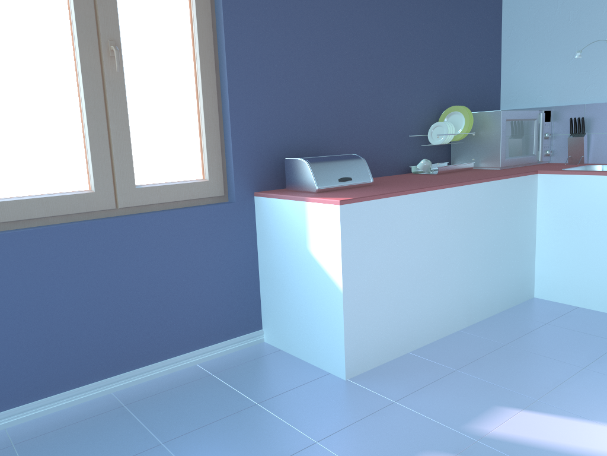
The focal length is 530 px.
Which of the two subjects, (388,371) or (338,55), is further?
(338,55)

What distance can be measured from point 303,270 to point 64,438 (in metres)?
1.10

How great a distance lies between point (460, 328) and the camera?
267cm

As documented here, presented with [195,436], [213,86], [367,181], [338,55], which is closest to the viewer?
[195,436]

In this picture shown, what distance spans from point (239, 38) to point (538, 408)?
1947 mm

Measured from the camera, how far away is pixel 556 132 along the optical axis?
347 cm

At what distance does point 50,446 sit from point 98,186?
0.96 metres

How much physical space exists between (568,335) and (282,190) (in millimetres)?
1543

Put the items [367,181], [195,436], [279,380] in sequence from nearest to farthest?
[195,436] < [279,380] < [367,181]

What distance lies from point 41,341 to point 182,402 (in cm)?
58

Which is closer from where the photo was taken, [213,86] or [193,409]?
[193,409]

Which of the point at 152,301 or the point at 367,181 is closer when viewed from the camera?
the point at 152,301

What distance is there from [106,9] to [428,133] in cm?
191

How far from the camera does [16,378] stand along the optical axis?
1.94 meters

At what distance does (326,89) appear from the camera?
2727 mm

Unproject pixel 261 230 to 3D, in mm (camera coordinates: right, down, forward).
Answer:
(-200, 13, 2510)

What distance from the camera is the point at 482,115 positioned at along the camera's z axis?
3.19 metres

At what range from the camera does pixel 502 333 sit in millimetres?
2592

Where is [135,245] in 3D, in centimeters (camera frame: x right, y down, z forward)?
(-69, 7, 217)

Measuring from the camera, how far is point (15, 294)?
1908 millimetres

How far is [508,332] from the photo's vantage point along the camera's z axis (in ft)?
8.54

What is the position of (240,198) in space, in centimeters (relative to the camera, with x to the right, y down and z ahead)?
(-30, -14, 247)

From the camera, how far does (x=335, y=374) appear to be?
2227 millimetres
